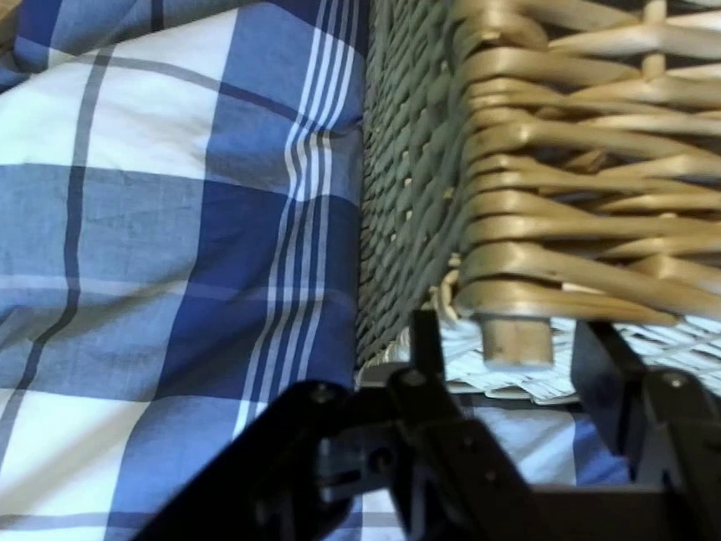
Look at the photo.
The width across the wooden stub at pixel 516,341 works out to 1.2 cm.
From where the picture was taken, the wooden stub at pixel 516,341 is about 15.4 cm away.
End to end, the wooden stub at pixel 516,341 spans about 1.8 cm.
